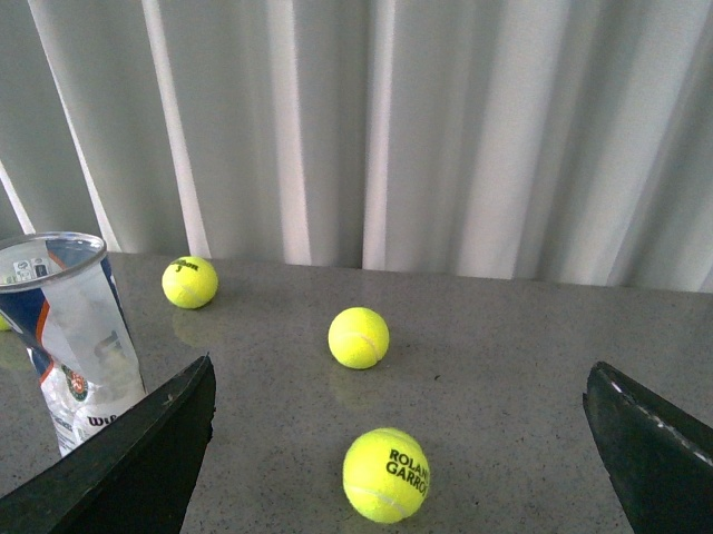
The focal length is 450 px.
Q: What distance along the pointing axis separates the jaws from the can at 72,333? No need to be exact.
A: ~5 inches
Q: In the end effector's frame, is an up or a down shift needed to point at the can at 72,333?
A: down
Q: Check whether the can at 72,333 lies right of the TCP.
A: no
